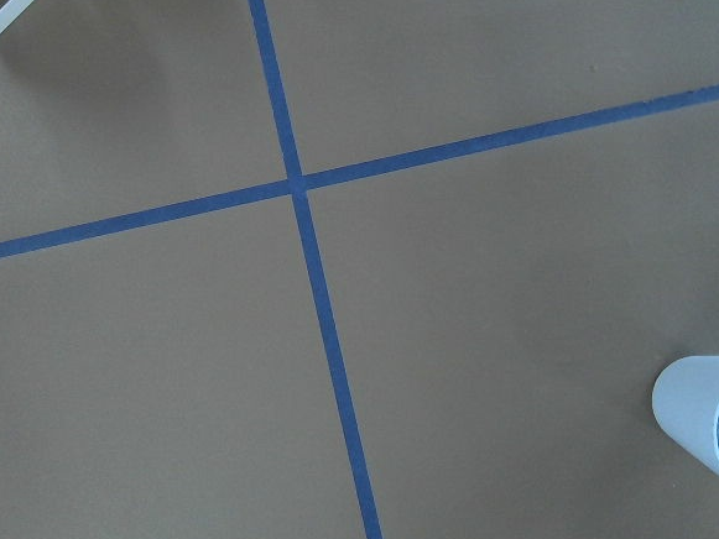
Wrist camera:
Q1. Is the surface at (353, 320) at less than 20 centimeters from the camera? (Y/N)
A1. N

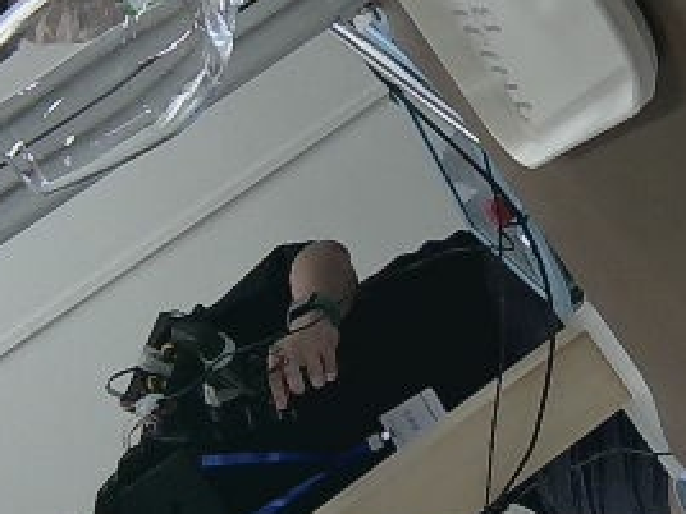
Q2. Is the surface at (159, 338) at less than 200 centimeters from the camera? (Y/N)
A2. Y

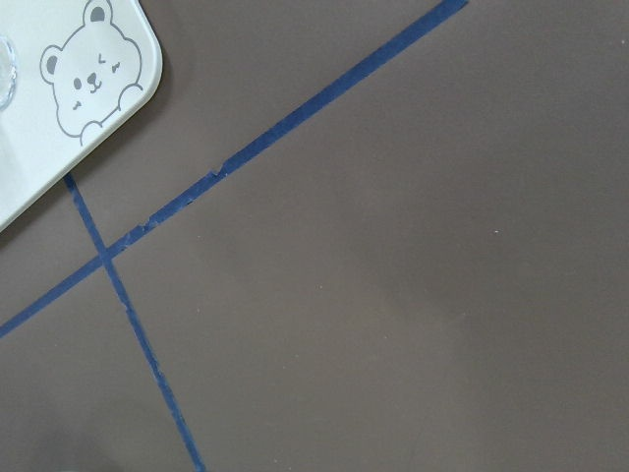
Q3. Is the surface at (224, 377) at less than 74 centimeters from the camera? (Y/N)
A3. Y

